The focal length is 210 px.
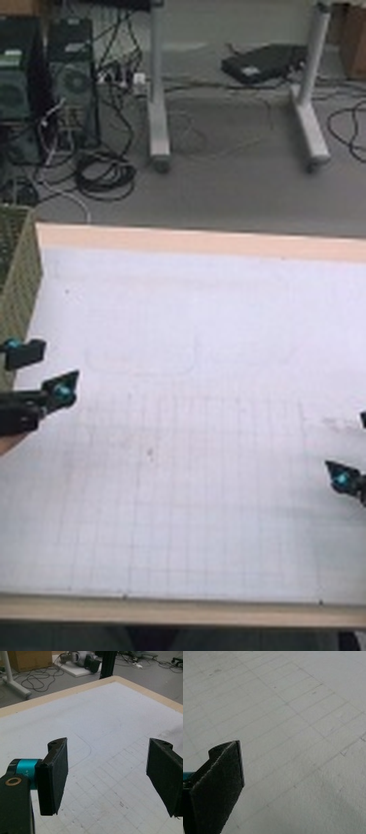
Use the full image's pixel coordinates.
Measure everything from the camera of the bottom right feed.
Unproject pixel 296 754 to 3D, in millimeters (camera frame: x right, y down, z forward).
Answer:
(19, 10, 175)

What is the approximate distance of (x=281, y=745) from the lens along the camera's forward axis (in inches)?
7.24

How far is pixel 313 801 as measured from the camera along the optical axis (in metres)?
0.148

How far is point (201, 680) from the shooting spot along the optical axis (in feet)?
0.860

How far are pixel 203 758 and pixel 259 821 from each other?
7.7 centimetres

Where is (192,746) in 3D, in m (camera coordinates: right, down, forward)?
(-0.072, 0.004, 0.200)

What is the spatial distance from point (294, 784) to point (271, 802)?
0.021 meters

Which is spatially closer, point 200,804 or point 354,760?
point 200,804

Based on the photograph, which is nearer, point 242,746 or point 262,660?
point 242,746

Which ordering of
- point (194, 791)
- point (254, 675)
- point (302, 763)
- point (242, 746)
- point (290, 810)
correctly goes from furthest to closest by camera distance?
point (254, 675) → point (242, 746) → point (302, 763) → point (290, 810) → point (194, 791)

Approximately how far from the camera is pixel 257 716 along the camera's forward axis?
0.689 feet

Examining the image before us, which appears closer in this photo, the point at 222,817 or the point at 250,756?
the point at 222,817

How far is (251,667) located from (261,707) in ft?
0.252

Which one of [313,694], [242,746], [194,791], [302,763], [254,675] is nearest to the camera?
[194,791]

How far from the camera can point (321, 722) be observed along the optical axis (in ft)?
0.630

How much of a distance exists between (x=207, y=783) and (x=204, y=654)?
0.272 m

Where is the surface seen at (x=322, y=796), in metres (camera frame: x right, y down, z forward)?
(0.035, 0.039, 0.149)

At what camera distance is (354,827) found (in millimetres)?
132

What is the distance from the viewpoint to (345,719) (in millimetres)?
189

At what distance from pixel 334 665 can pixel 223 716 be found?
0.461 feet

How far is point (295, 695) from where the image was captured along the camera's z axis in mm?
221

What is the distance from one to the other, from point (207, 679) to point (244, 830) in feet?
0.612

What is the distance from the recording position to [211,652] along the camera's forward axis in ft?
0.994
